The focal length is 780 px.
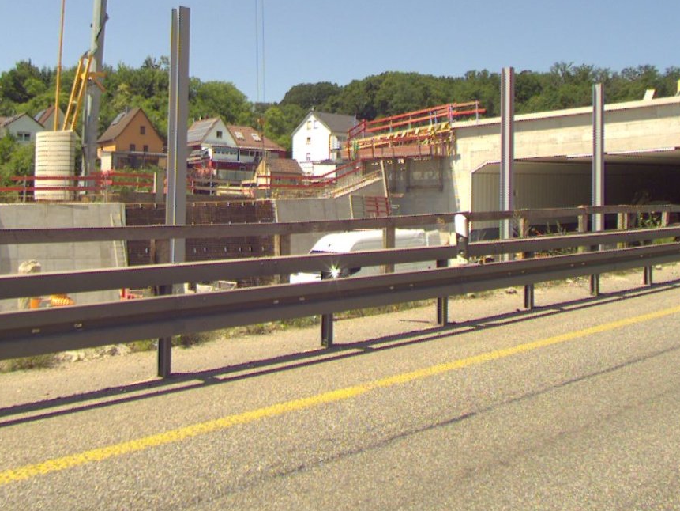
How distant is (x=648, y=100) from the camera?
4238 cm

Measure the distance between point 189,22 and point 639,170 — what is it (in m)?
60.4

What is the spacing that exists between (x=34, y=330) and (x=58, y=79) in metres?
23.3

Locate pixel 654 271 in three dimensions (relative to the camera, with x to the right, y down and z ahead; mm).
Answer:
(5632, 235, 15550)

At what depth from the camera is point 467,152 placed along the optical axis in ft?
162

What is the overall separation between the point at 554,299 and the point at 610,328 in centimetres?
227

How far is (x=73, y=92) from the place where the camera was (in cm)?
4514

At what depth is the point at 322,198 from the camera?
45721 mm

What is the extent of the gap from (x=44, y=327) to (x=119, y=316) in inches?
163

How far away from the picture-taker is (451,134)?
49835mm

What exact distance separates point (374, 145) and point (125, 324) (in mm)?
28357

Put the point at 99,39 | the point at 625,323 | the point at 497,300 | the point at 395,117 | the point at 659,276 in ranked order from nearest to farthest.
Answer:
the point at 625,323 → the point at 497,300 → the point at 659,276 → the point at 99,39 → the point at 395,117

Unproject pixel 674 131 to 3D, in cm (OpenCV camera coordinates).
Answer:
(1636, -605, 4188)

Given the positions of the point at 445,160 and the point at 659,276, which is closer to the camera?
the point at 659,276

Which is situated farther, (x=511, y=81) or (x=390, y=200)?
(x=390, y=200)

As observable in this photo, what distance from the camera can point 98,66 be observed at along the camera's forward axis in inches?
1798

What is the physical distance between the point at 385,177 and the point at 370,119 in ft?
20.7

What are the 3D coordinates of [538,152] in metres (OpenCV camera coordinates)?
(10.99, -5.70, 46.53)

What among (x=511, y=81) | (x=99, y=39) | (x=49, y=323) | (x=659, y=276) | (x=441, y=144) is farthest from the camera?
(x=441, y=144)

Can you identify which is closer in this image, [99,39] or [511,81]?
[511,81]

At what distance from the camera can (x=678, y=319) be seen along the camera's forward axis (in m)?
10.0

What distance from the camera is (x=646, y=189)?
184ft

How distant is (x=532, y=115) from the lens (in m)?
46.3
